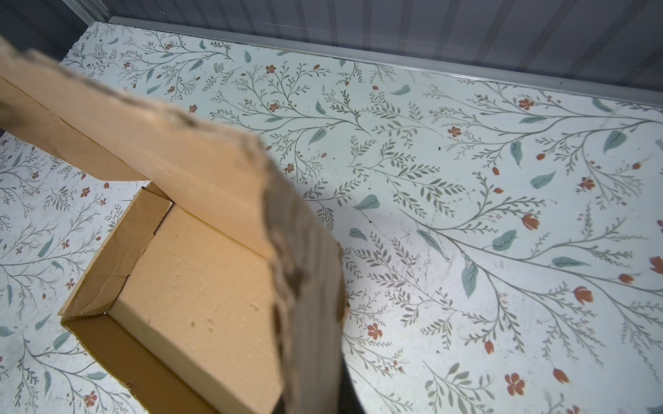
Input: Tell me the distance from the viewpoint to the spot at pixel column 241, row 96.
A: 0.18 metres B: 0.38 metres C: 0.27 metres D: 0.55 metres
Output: B
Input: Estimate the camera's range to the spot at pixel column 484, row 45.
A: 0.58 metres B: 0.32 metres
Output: B
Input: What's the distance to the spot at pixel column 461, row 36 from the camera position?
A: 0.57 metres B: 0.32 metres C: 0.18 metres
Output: B
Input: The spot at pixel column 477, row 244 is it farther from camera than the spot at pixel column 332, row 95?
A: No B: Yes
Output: A
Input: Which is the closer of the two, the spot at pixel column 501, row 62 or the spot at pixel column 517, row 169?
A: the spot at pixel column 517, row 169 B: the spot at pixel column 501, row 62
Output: A
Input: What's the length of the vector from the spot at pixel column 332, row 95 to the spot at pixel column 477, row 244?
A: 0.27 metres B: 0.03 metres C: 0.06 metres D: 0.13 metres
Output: A
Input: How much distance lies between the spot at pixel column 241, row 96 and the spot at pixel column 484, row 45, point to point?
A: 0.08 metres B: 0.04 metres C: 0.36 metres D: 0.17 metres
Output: C
